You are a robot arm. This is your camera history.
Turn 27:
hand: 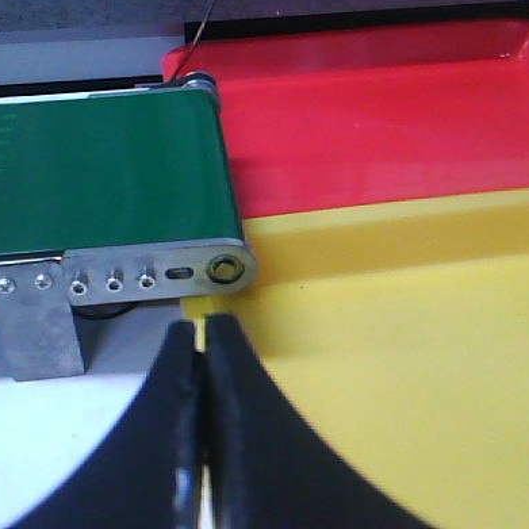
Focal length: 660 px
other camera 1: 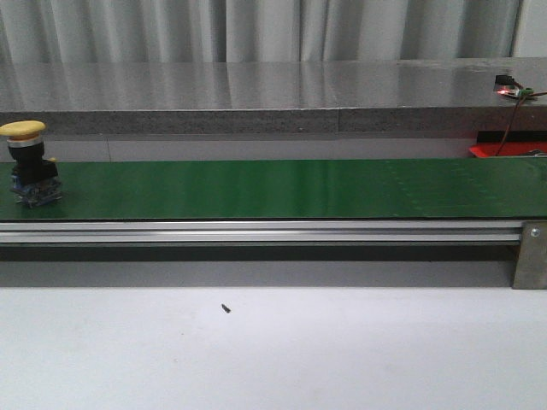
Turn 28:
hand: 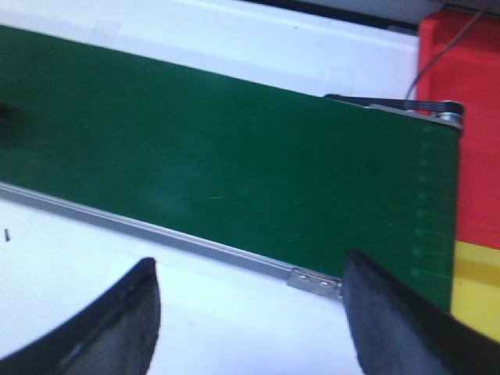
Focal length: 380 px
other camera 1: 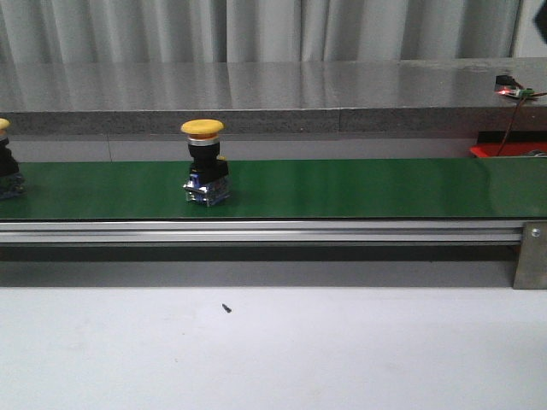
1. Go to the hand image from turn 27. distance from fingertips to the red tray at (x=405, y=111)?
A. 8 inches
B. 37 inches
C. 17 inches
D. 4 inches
C.
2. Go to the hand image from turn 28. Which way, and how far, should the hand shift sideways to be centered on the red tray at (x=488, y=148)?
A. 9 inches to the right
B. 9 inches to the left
A.
